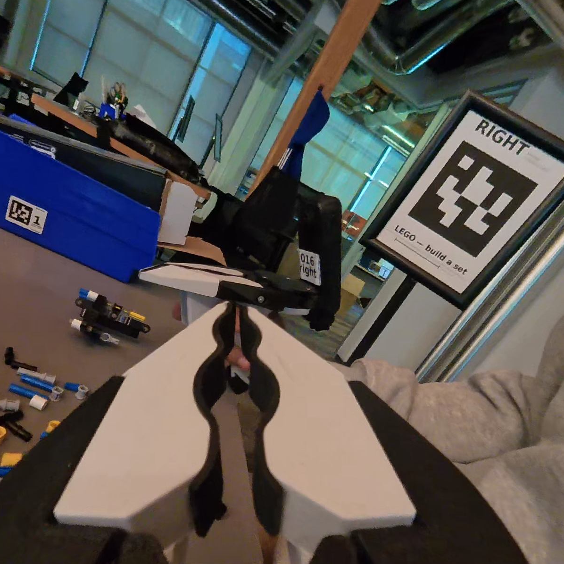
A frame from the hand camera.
The distance between the lens and the spot at pixel <420, 235> is 80 centimeters.
In the real scene, the spot at pixel <219, 526> and the framed sign at <477, 203> are separated by 74 centimeters, point to point.
When the spot at pixel <341, 59> and the framed sign at <477, 203> are compared by distance to the camera, the closer is the framed sign at <477, 203>.
Depth-wise, of the spot at pixel <515, 457> and the grey sleeve at <526, 429>, the nearer is the spot at pixel <515, 457>.
Relative to the spot at pixel <49, 449>, the spot at pixel <49, 306> is further back by 27 centimeters.
